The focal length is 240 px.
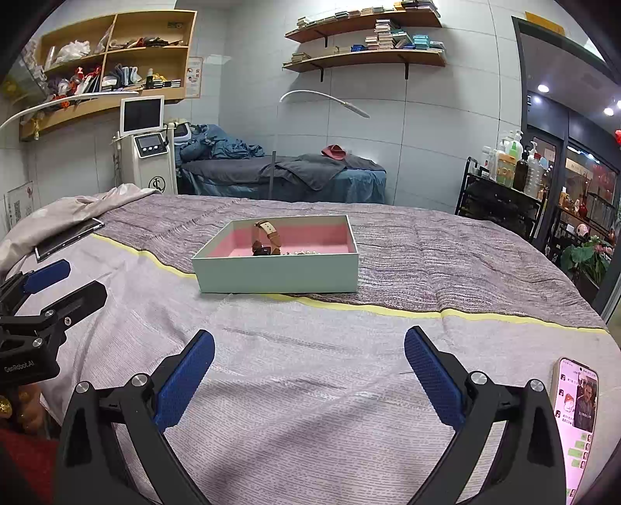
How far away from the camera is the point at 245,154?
1747 mm

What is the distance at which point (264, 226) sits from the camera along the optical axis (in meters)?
0.335

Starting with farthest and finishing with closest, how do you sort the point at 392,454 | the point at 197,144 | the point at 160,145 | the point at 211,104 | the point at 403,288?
the point at 211,104 > the point at 197,144 > the point at 160,145 > the point at 403,288 > the point at 392,454

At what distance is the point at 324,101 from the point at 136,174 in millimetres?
1420

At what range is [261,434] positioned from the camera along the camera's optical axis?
0.119 meters

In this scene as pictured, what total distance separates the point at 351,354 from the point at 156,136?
1770mm

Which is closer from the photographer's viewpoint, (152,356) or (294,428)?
(294,428)

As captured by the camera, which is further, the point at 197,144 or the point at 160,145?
the point at 197,144

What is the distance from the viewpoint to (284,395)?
0.494 feet

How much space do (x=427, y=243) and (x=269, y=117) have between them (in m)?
2.102

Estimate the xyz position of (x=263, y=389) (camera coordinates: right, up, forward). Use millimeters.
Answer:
(-34, -92, 152)

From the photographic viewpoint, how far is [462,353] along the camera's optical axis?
170 millimetres

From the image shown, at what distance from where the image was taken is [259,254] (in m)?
0.359

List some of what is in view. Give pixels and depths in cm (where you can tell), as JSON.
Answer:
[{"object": "tan strap", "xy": [271, 235], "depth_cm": 33.2}, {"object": "lit phone", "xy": [578, 412]}]

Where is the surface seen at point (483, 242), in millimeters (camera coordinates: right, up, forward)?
(350, 38, 388)

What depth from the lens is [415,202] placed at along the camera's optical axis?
1370mm

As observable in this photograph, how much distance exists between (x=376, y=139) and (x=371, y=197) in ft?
1.727

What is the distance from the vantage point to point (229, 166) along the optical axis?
143.7 centimetres
